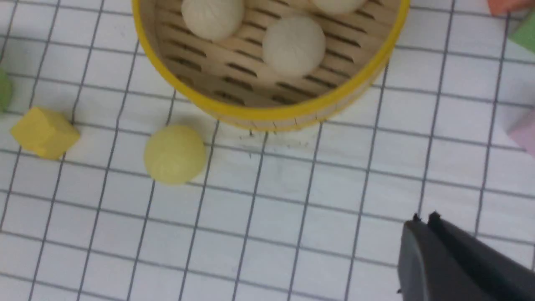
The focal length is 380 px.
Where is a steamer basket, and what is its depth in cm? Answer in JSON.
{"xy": [218, 72], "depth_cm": 33.0}
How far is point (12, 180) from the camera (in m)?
0.385
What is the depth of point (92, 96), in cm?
38.1
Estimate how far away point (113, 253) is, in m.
0.359
